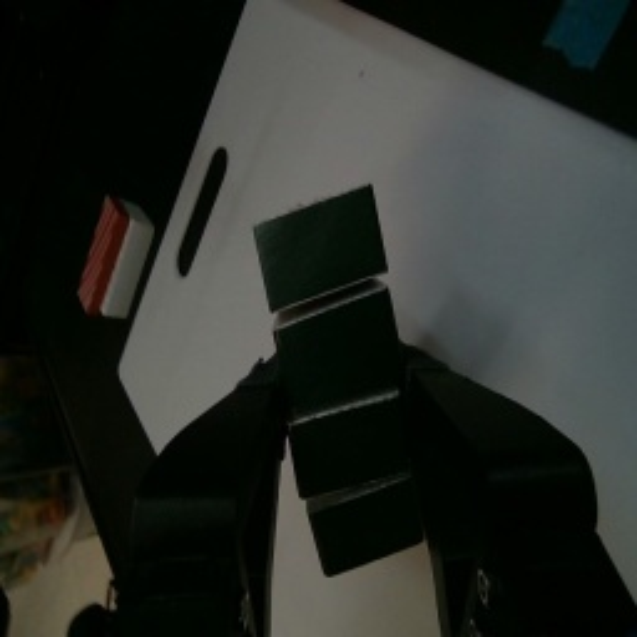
**Sanity check: how long is the sushi roll really? Use m.**
0.034 metres.

**the depth at the white cutting board? Use m.**
0.182 metres.

